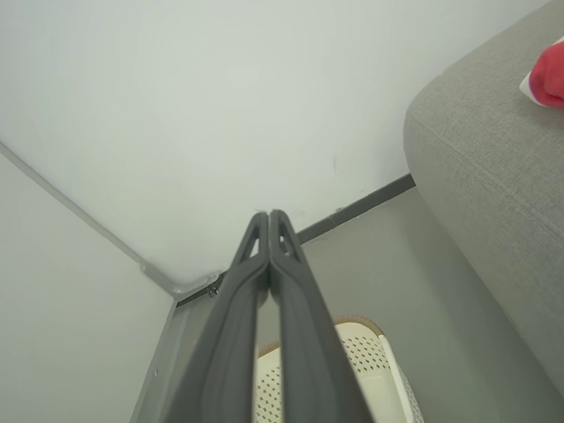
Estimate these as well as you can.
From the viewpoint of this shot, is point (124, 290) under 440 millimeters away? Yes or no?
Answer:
no
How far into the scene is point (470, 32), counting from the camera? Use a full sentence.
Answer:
The camera is separated from point (470, 32) by 688 millimeters.
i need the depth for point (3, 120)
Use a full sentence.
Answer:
Along the camera's viewing axis, point (3, 120) is 731 millimeters out.
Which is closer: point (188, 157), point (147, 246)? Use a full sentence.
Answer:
Of point (188, 157) and point (147, 246), the shallower in depth is point (188, 157).
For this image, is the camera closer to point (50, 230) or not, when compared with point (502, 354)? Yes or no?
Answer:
no
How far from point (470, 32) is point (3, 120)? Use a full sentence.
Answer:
The estimated distance from point (470, 32) to point (3, 120) is 1189 millimeters.
